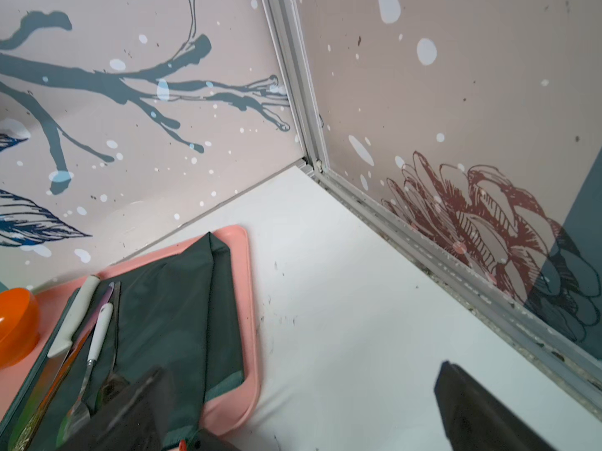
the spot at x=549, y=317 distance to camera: 29.8 cm
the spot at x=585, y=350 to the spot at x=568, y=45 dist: 27.1 cm
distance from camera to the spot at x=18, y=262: 45.7 cm
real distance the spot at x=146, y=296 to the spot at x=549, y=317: 49.0 cm
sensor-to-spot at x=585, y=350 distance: 27.9 cm
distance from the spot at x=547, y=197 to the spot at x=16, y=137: 64.1 cm
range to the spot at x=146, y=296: 39.4 cm
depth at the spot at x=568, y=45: 17.9 cm
